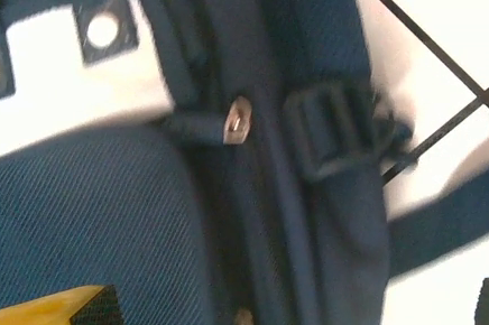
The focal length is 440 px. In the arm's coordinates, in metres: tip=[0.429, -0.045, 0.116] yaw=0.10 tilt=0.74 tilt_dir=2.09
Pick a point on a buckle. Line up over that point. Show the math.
Buckle: at (333, 128)
Going straight down, the gripper lands at: (375, 272)
Error right in the picture ≈ -0.010 m
Error up in the picture ≈ 0.054 m
Picture right, in the arm's axes = (cos(yaw), sin(yaw)) = (cos(0.10), sin(0.10)) = (0.995, 0.100)
Picture up, in the arm's axes = (-sin(yaw), cos(yaw)) = (-0.100, 0.995)
Move = error right × picture right + error up × picture up = -0.010 × (0.995, 0.100) + 0.054 × (-0.100, 0.995) = (-0.015, 0.053) m
Target = tip + move = (0.429, -0.045) + (-0.015, 0.053) = (0.414, 0.008) m
Length of the move = √((-0.015)² + 0.053²) = 0.055 m
Lined up before moving (within 0.02 m)? 0.055 ≥ 0.02, so no
